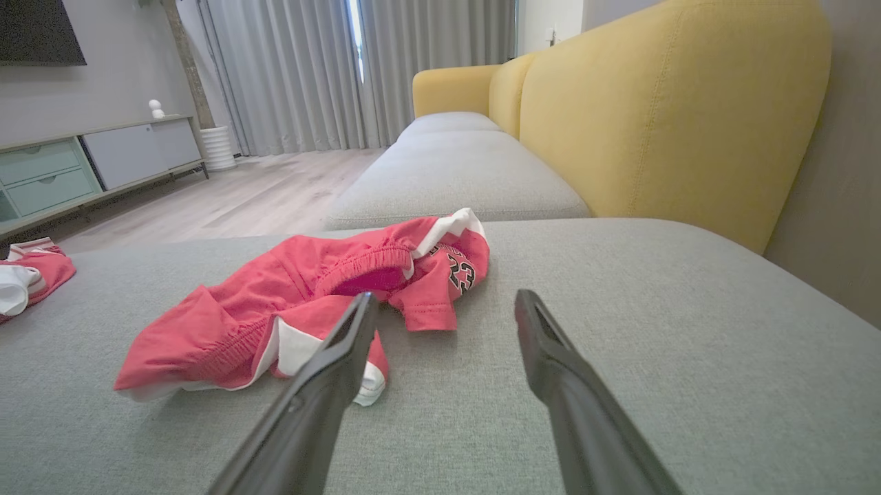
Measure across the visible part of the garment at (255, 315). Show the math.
Actual span ≈ 27.8 cm
Endpoints: (128, 352), (488, 250)
Apparent span = sqrt((488 - 128)^2 + (352 - 250)^2) = 374 px
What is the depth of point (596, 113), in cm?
69.9
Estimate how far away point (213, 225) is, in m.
1.721
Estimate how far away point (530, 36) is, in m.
2.545
